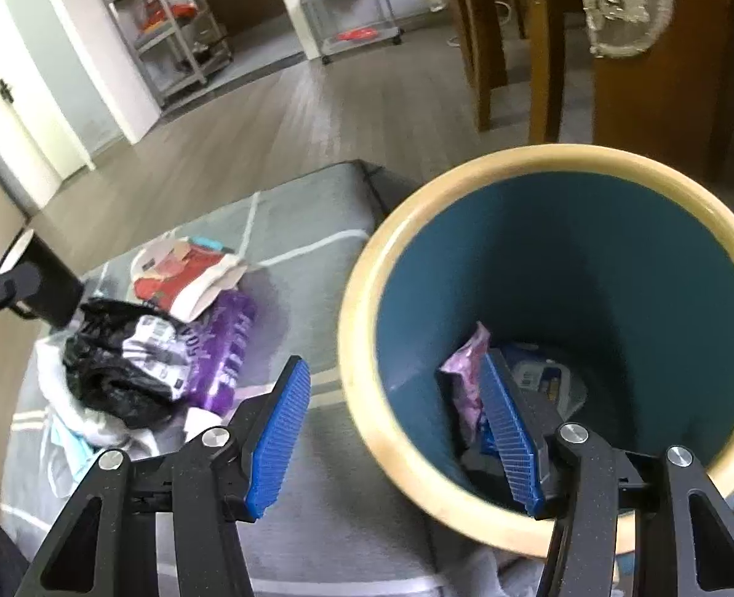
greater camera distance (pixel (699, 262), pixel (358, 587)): pixel (699, 262)
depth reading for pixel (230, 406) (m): 0.235
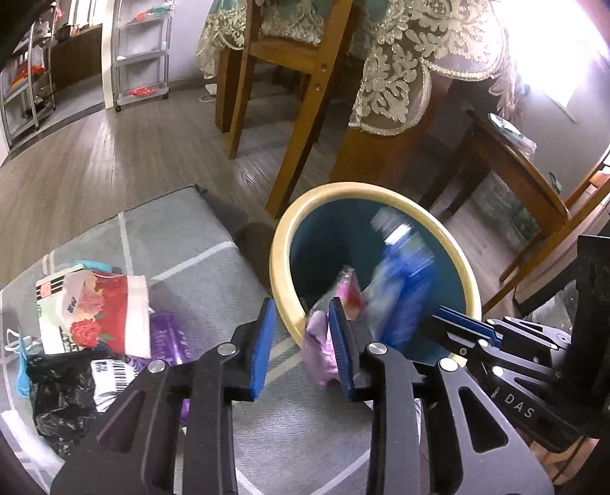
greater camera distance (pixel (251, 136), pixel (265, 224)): pixel (251, 136)
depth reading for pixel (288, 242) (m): 0.217
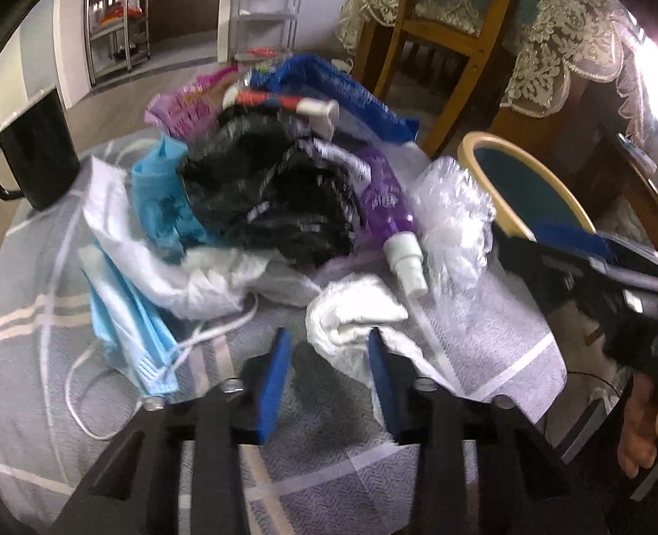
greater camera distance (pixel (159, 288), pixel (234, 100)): pixel (234, 100)
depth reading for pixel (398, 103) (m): 0.994
